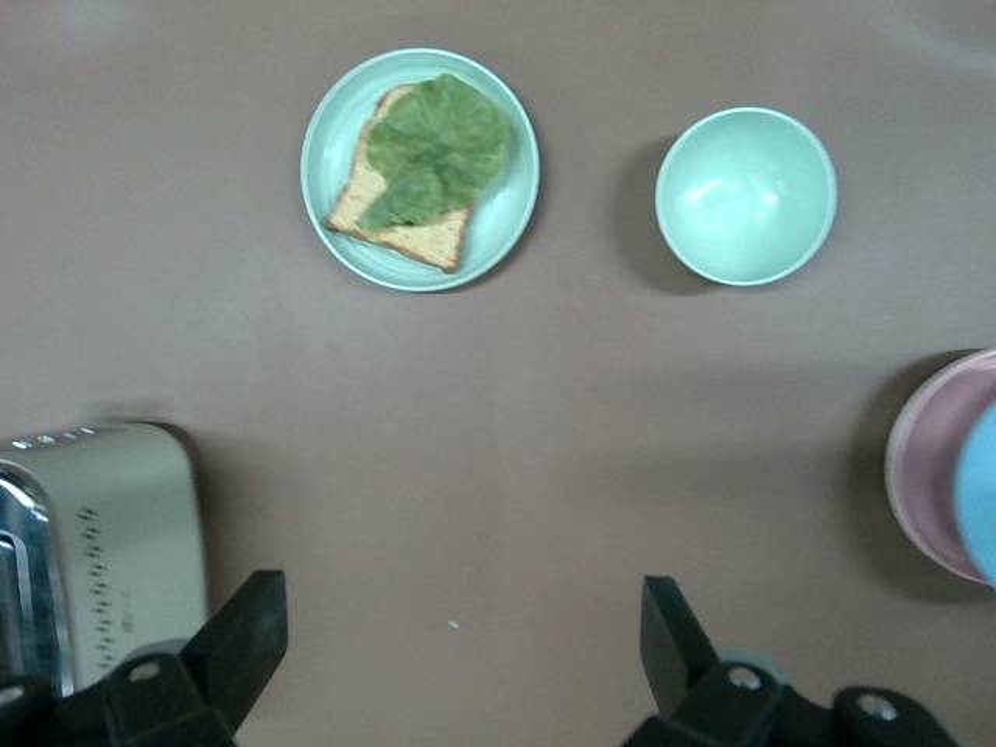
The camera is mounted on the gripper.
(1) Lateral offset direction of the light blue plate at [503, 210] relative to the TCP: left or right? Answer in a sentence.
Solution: To bring the tool in line with the light blue plate at [503, 210], nudge it right.
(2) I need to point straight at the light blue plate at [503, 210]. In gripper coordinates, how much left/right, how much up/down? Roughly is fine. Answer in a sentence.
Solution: To center the light blue plate at [503, 210] on the tool axis, the gripper moves 0.01 meters right and 0.18 meters up.
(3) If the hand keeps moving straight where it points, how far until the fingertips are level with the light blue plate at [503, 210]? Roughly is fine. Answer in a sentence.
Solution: The fingertips would come level with the light blue plate at [503, 210] after a forward move of 0.37 meters.
